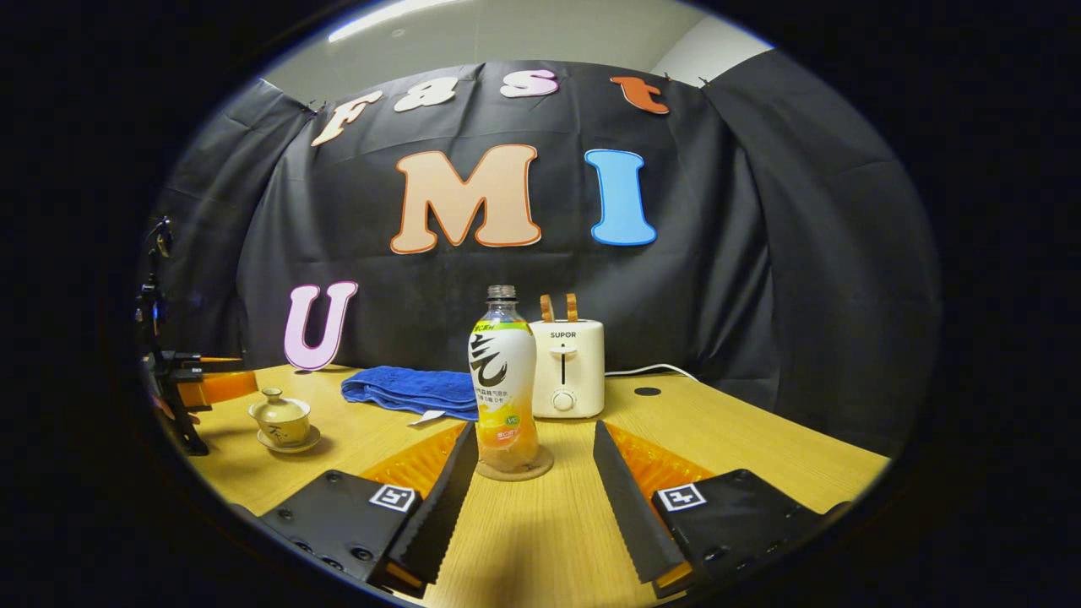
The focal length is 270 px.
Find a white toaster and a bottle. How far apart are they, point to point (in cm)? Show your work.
White toaster: at (568, 381), depth ≈ 39.1 cm
Bottle: at (501, 339), depth ≈ 22.8 cm
Difference in the image plane ≈ 11.9 cm
Depth difference = 39.1 - 22.8 = 16.3 cm
Distance = √(difference in the image plane² + depth difference²) = √(11.9² + 16.3²) = 20.2 cm
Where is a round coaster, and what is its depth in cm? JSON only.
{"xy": [535, 469], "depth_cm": 24.8}
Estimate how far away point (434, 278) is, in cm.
64.0
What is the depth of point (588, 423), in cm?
37.9
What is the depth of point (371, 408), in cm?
37.6
